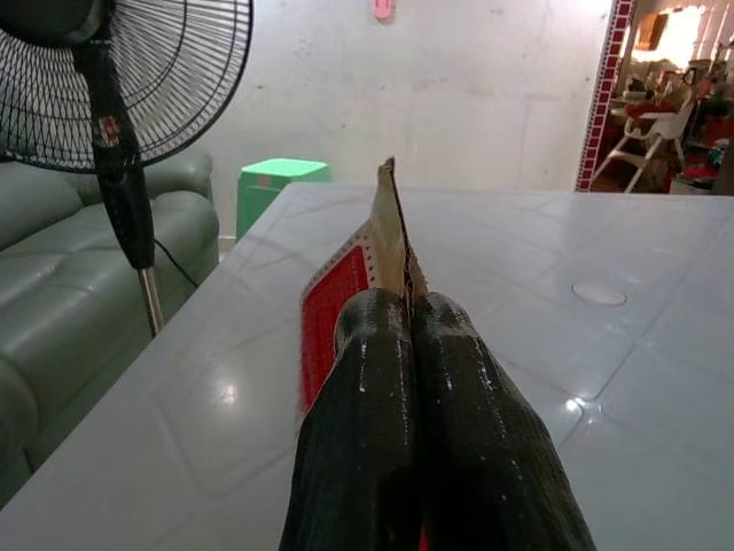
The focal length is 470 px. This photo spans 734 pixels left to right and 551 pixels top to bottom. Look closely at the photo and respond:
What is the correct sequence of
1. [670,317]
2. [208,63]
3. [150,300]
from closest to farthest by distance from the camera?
[670,317], [208,63], [150,300]

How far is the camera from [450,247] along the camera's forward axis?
0.543m

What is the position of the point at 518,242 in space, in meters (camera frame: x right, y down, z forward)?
(0.180, -0.039, 0.566)

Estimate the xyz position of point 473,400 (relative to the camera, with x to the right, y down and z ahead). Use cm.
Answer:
(1.4, 1.7, 6.4)

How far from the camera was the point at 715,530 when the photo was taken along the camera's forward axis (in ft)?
0.692

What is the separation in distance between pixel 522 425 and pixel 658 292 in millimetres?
460

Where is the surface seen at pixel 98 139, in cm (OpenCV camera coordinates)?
(-37.0, -18.4, 63.1)

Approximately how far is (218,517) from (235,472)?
0.026 m

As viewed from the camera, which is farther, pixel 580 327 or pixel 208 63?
pixel 208 63

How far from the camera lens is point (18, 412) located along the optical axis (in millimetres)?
852

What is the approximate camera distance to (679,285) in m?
0.459

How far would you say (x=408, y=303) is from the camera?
9.6cm

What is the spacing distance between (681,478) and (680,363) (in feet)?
0.401

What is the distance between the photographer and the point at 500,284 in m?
0.454

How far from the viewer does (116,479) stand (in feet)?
0.754

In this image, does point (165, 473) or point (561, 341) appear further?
point (561, 341)

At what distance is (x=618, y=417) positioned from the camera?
0.917ft

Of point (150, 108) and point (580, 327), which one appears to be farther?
point (150, 108)

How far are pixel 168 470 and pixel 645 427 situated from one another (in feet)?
0.871

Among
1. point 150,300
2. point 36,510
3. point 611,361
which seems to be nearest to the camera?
point 36,510

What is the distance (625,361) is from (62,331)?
106.2 centimetres

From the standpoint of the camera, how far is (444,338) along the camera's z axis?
76 mm

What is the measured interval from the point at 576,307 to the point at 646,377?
0.103 meters
